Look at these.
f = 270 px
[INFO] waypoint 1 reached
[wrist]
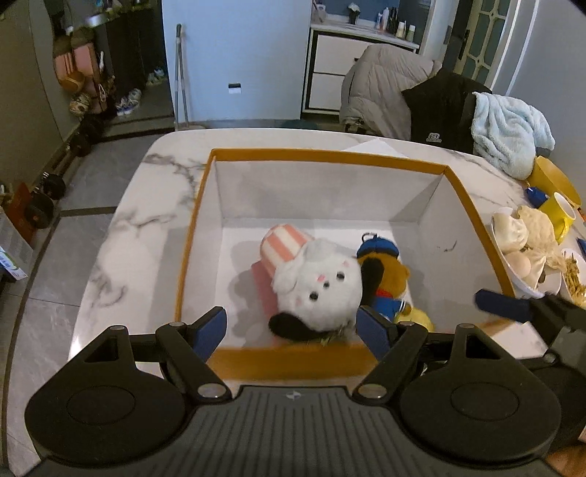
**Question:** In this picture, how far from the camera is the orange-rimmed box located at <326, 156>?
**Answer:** 0.267 m.

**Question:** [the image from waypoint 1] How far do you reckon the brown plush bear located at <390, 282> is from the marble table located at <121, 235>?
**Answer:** 0.326 m.

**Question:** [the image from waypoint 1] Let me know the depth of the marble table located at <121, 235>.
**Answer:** 0.305 m.

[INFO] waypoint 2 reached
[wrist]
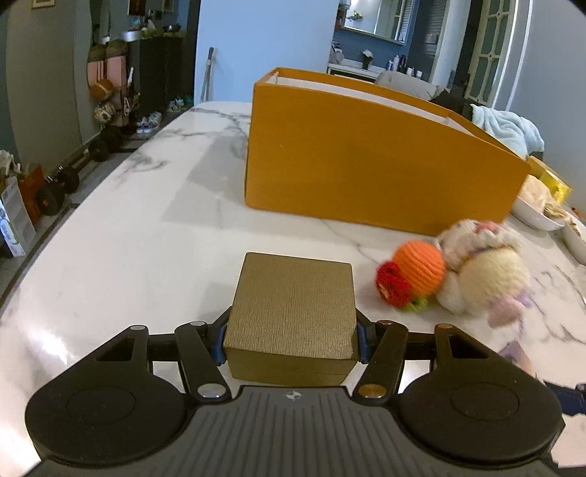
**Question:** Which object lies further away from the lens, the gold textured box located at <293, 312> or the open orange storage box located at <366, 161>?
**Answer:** The open orange storage box.

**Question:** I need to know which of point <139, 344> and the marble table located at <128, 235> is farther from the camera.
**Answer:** The marble table located at <128, 235>.

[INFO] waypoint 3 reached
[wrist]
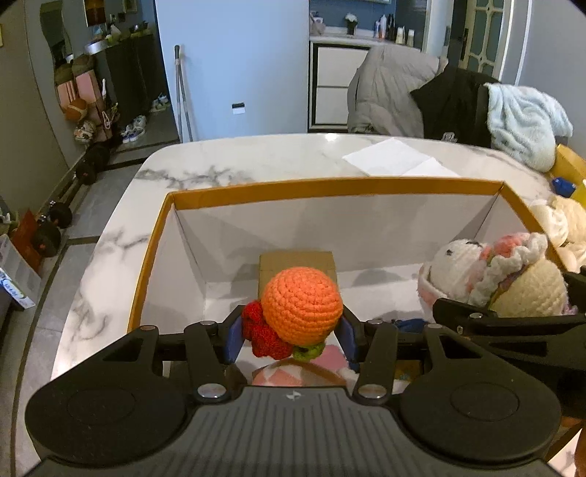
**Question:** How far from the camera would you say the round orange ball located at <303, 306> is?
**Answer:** 0.110 m.

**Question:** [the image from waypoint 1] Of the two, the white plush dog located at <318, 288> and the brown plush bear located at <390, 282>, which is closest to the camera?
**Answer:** The white plush dog.

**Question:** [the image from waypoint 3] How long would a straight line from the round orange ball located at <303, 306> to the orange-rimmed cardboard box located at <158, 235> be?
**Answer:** 0.097 m.

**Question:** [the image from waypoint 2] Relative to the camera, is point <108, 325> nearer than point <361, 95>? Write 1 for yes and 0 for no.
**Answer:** 1

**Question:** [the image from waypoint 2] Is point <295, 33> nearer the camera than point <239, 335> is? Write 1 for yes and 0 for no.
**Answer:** 0

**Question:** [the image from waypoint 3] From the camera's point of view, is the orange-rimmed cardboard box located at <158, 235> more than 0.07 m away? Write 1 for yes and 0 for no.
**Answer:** 1

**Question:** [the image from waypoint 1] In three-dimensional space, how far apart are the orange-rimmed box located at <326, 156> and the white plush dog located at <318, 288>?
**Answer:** 0.138 m.

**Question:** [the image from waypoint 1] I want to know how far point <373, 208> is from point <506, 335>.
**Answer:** 0.263 m.

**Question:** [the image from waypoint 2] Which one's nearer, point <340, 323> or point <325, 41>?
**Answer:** Point <340, 323>.

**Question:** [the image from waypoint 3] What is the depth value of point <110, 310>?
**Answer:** 0.224 m.

